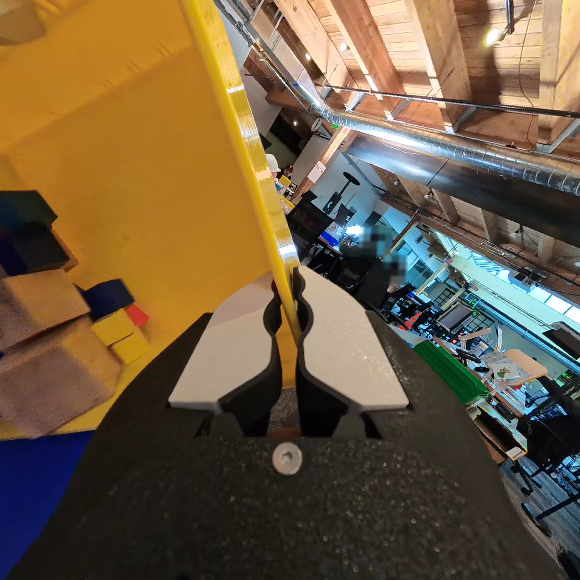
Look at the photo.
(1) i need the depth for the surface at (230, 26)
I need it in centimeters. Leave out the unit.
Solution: 493.2
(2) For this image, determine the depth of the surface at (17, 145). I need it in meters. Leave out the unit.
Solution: 0.171
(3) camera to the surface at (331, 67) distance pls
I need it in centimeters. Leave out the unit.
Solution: 456.3
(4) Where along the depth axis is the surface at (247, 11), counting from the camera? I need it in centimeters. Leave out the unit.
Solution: 384.0
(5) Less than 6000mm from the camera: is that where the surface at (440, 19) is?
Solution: Yes
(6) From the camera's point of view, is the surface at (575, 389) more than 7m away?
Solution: No
